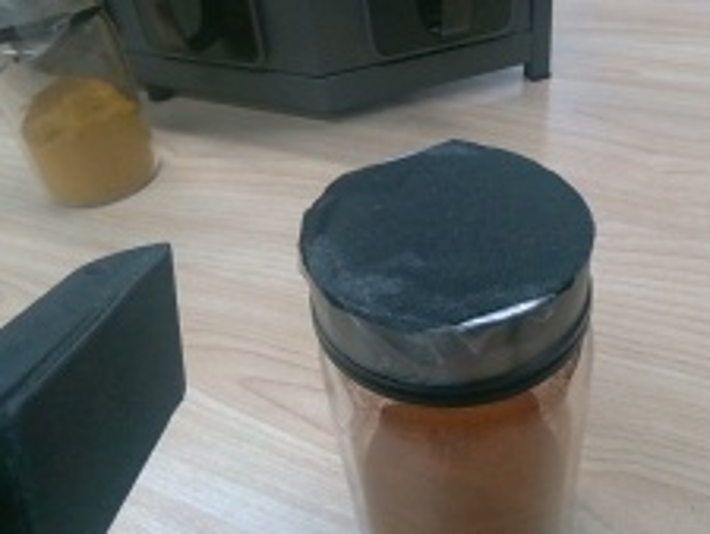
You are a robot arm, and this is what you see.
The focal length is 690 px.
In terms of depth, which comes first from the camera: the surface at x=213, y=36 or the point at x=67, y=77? point at x=67, y=77
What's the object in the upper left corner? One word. Jar
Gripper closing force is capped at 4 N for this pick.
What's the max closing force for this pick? 4 N
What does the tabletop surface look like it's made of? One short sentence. It looks like light wood or a wood-effect laminate.
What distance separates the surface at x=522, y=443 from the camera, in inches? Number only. 4.9
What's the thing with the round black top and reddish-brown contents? A clear spice jar
